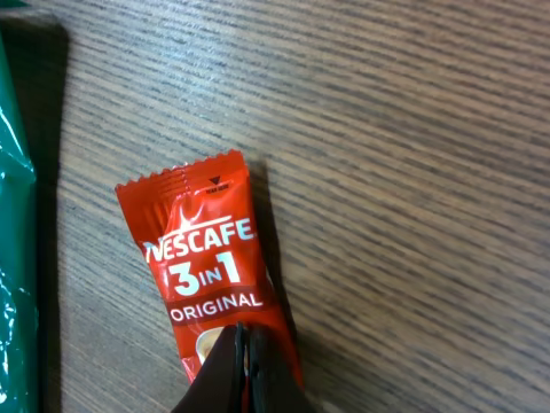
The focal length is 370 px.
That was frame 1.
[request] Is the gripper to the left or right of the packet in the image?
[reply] Right
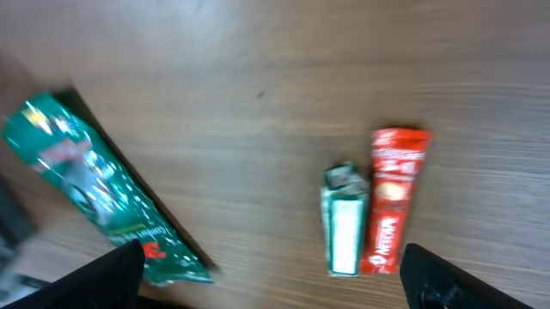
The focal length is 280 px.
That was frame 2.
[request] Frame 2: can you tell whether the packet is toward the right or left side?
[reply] Right
